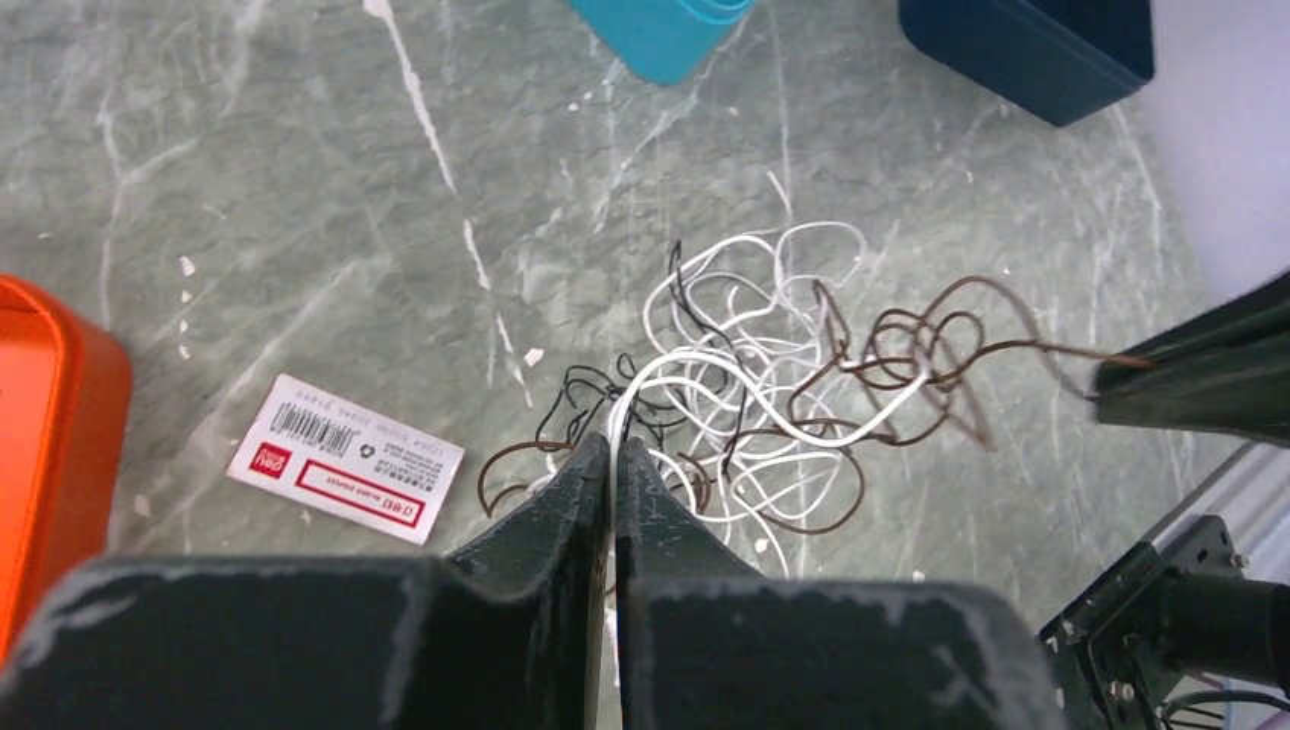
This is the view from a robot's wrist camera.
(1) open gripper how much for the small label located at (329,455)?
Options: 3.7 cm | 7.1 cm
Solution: 3.7 cm
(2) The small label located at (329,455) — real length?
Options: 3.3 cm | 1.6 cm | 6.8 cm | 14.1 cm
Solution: 6.8 cm
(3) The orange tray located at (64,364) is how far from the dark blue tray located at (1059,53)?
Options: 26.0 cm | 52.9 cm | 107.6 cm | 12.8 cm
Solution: 52.9 cm
